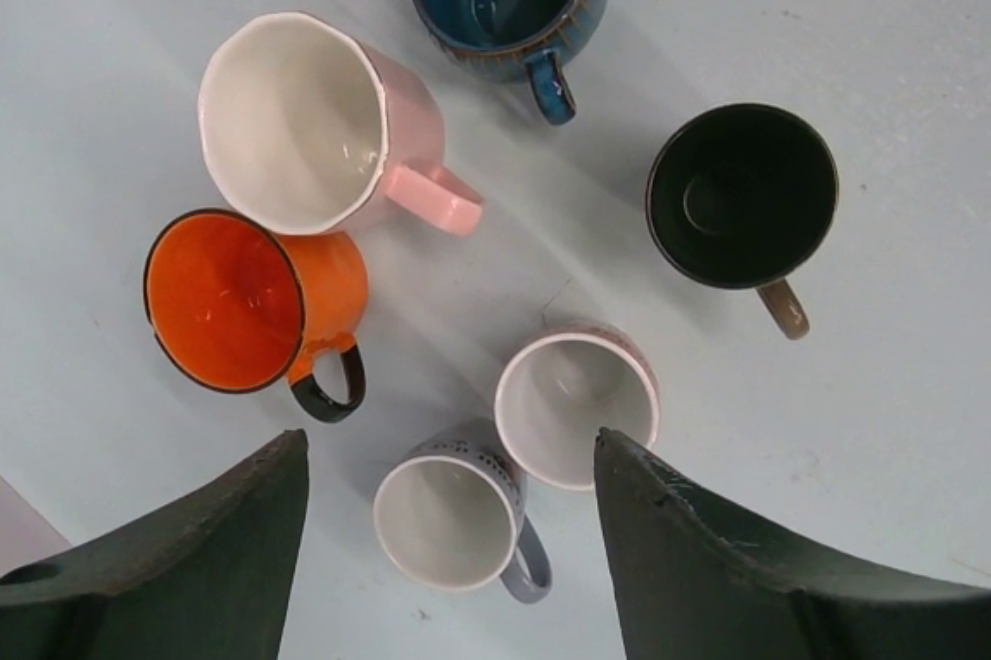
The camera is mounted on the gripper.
> Advancing 40 cm: do the gripper fingertips pass the mug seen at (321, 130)? Answer in JSON.
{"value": true}
> right or left: gripper position relative to the mug in the photo? Answer in JSON.
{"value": "right"}
> What camera-frame translation would place the mug seen at (321, 130) exactly where the pink handle seen at (429, 190) is (left/right, up/down, forward/back)? [cm] Use signs: + is left and down and forward. Answer in JSON.
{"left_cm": -6.1, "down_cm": 5.6, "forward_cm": -9.2}
